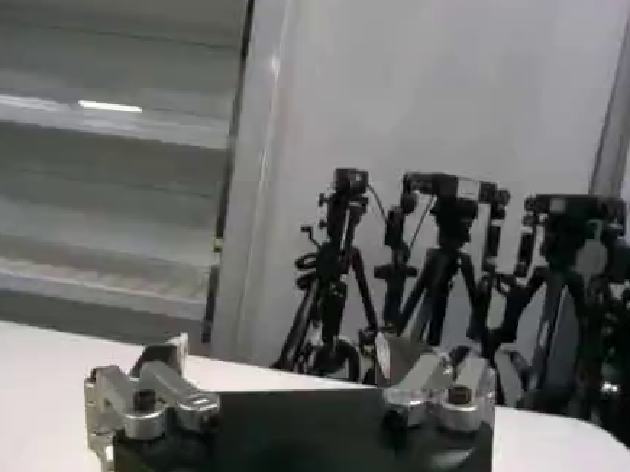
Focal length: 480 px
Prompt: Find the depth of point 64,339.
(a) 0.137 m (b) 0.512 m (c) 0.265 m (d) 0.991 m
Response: b

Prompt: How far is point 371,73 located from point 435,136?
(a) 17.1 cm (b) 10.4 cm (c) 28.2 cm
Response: c

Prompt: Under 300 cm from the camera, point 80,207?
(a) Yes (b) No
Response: a

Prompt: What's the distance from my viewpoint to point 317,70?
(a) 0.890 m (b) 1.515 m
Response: b

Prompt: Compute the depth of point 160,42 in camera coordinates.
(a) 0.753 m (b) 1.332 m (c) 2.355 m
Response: b

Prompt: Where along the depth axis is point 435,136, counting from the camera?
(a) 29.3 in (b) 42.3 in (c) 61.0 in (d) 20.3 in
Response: c

